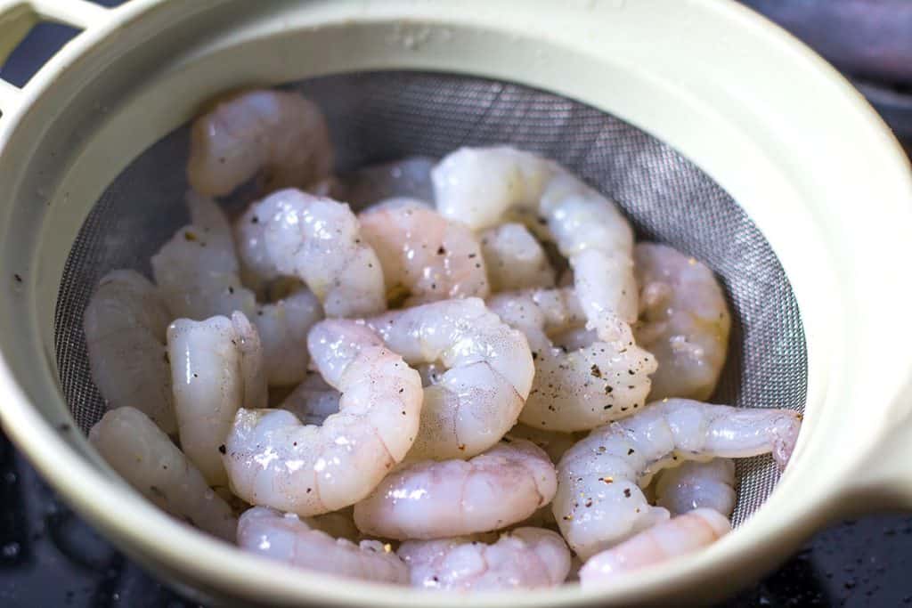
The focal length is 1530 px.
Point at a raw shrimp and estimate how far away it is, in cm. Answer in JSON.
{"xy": [645, 452], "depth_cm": 31.1}
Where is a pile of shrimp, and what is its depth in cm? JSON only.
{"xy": [418, 369], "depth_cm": 33.2}
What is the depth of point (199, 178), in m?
0.357
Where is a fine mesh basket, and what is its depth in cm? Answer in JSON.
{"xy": [454, 125], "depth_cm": 38.7}
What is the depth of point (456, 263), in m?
0.339
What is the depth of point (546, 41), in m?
0.354
